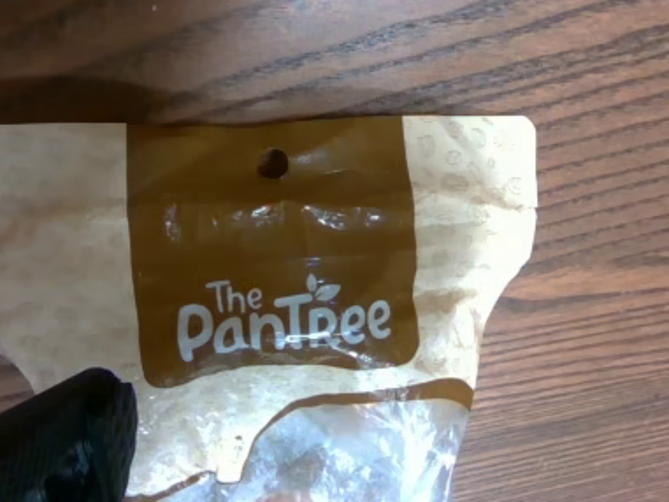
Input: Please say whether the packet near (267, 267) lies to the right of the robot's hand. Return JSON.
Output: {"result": false}
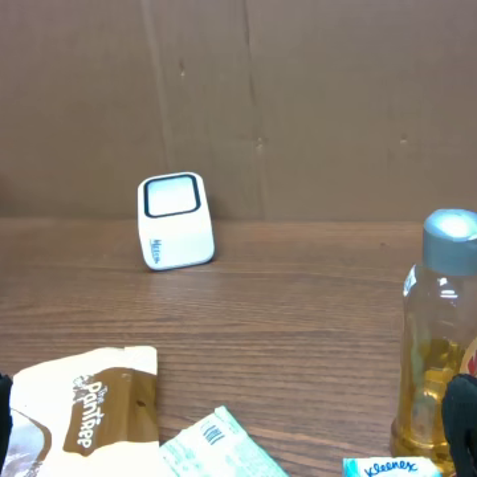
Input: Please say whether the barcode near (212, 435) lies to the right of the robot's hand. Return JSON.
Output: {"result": false}
